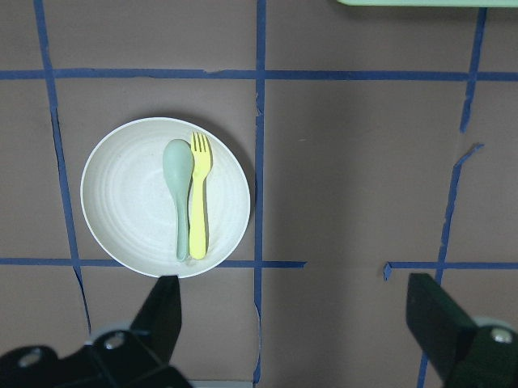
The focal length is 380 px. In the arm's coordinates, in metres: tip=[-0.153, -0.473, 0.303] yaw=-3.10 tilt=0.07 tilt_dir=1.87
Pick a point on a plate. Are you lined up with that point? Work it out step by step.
Plate: pixel (126, 201)
Going straight down, the gripper lands at: (276, 156)
Gap right in the picture ≈ -0.188 m
Gap up in the picture ≈ -0.054 m
Picture right, in the arm's axes = (cos(yaw), sin(yaw)) = (cos(-3.10), sin(-3.10)) = (-0.999, -0.042)
Picture up, in the arm's axes = (-sin(yaw), cos(yaw)) = (0.042, -0.999)
Move = gap right · picture right + gap up · picture up = -0.188 · (-0.999, -0.042) + (-0.054) · (0.042, -0.999) = (0.186, 0.062) m
Target = tip + move = (-0.153, -0.473) + (0.186, 0.062) = (0.033, -0.411) m
Length of the move = √(0.186² + 0.062²) = 0.196 m
Lined up (within 0.02 m)? 0.196 ≥ 0.02, so no
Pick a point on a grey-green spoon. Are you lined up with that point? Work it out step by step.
Grey-green spoon: pixel (176, 161)
Going straight down, the gripper lands at: (276, 156)
Gap right in the picture ≈ -0.117 m
Gap up in the picture ≈ -0.001 m
Picture right, in the arm's axes = (cos(yaw), sin(yaw)) = (cos(-3.10), sin(-3.10)) = (-0.999, -0.042)
Picture up, in the arm's axes = (-sin(yaw), cos(yaw)) = (0.042, -0.999)
Move = gap right · picture right + gap up · picture up = -0.117 · (-0.999, -0.042) + (-0.001) · (0.042, -0.999) = (0.117, 0.006) m
Target = tip + move = (-0.153, -0.473) + (0.117, 0.006) = (-0.036, -0.467) m
Length of the move = √(0.117² + 0.006²) = 0.117 m
Lined up (within 0.02 m)? 0.117 ≥ 0.02, so no
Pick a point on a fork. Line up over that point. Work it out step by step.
Fork: pixel (200, 149)
Going straight down, the gripper lands at: (276, 156)
Gap right in the picture ≈ -0.090 m
Gap up in the picture ≈ 0.012 m
Picture right, in the arm's axes = (cos(yaw), sin(yaw)) = (cos(-3.10), sin(-3.10)) = (-0.999, -0.042)
Picture up, in the arm's axes = (-sin(yaw), cos(yaw)) = (0.042, -0.999)
Move = gap right · picture right + gap up · picture up = -0.090 · (-0.999, -0.042) + 0.012 · (0.042, -0.999) = (0.090, -0.008) m
Target = tip + move = (-0.153, -0.473) + (0.090, -0.008) = (-0.063, -0.481) m
Length of the move = √(0.090² + (-0.008)²) = 0.090 m
Lined up before moving (within 0.02 m)? 0.090 ≥ 0.02, so no
